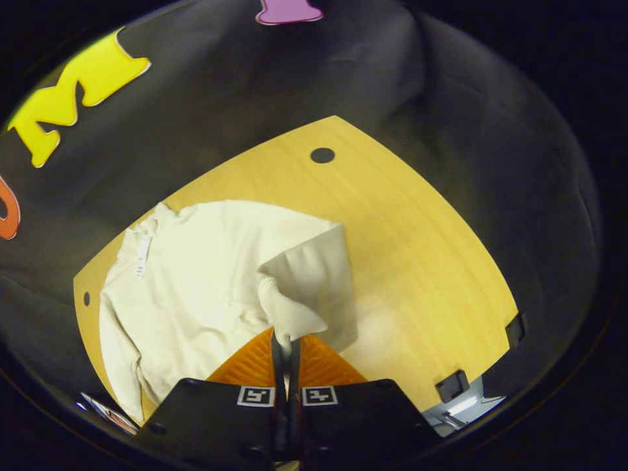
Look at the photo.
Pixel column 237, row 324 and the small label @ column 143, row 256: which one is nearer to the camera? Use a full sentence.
Weighing pixel column 237, row 324 against the small label @ column 143, row 256 for camera distance, the nearer is pixel column 237, row 324.
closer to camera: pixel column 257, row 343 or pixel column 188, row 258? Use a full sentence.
Comparing pixel column 257, row 343 and pixel column 188, row 258, the smaller distance from the camera belongs to pixel column 257, row 343.
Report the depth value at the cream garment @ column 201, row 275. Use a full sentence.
From the lens, the cream garment @ column 201, row 275 is about 349 millimetres away.
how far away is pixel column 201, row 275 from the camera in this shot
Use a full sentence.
Along the camera's viewing axis, pixel column 201, row 275 is 349 millimetres out.
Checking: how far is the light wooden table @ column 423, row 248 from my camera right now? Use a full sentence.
Judging by eye, the light wooden table @ column 423, row 248 is 337 millimetres from the camera.
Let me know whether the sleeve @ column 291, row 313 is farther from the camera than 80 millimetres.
yep
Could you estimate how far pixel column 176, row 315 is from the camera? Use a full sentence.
The depth of pixel column 176, row 315 is 314 millimetres.
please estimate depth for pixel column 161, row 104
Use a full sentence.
The estimated depth of pixel column 161, row 104 from the camera is 253 millimetres.
